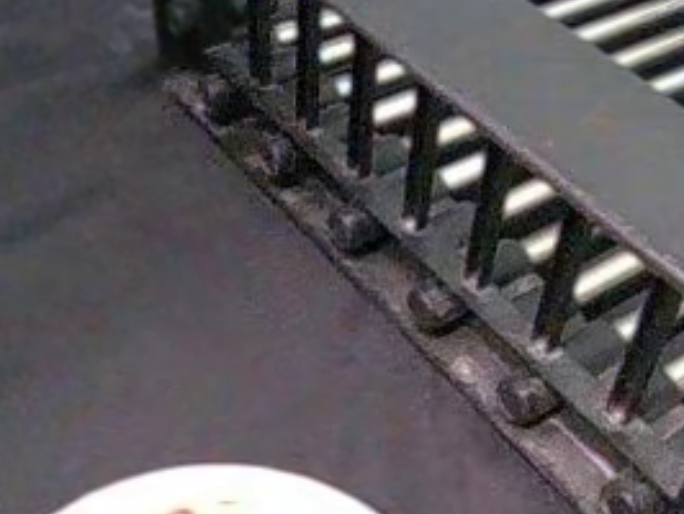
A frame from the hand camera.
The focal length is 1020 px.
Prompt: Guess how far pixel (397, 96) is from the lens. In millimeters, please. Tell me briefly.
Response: Pixel (397, 96) sits about 292 mm away.

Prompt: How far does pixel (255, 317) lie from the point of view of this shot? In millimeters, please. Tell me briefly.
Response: Roughly 242 mm from the viewpoint.

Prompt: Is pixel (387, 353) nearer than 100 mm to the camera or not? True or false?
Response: False.

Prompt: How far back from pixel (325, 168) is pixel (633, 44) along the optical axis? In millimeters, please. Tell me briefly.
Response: Pixel (633, 44) sits 56 mm further back.

